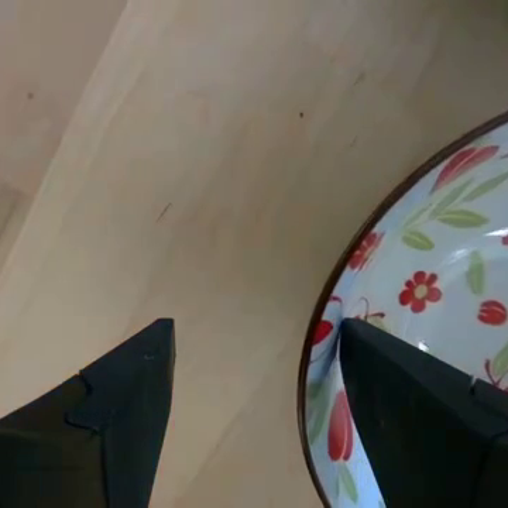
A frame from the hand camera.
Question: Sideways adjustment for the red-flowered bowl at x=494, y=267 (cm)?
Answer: 6.9 centimetres to the right

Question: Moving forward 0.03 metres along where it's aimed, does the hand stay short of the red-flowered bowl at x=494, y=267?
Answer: no

